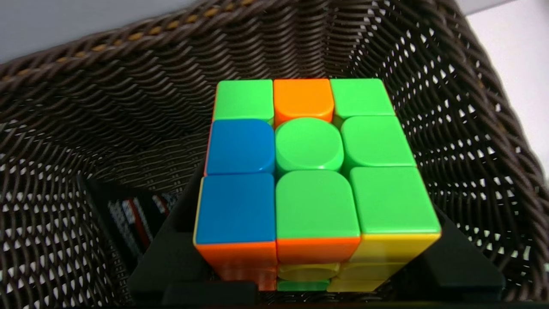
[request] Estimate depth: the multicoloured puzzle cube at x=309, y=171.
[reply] around 7.1 cm
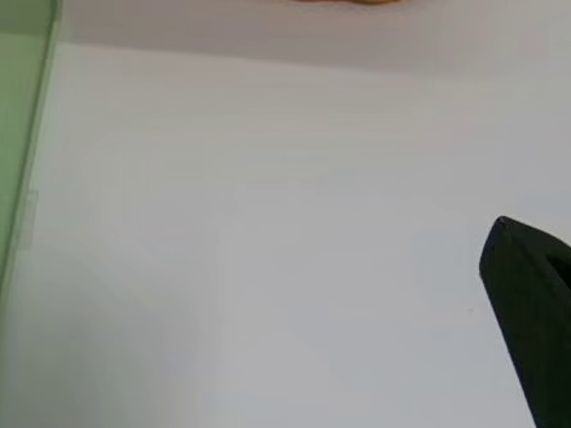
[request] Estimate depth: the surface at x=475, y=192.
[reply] around 42.5 cm
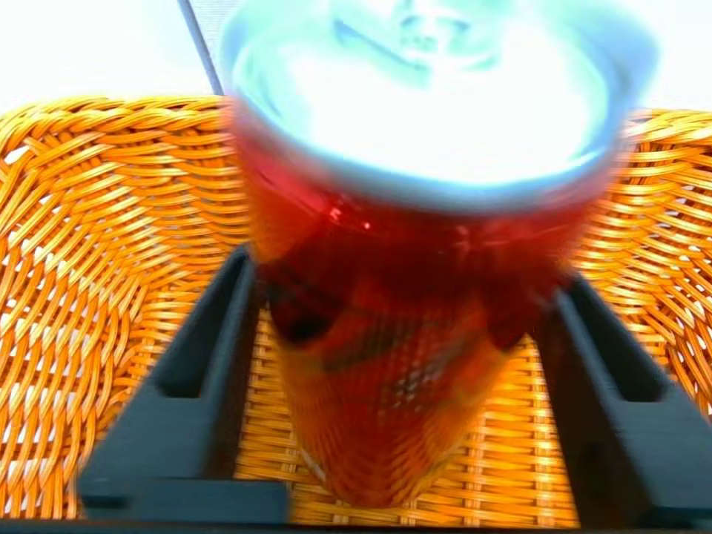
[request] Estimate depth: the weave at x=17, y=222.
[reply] around 17.1 cm
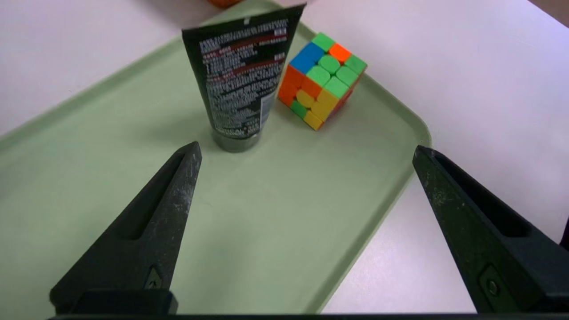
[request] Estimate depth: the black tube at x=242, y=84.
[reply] around 19.3 cm
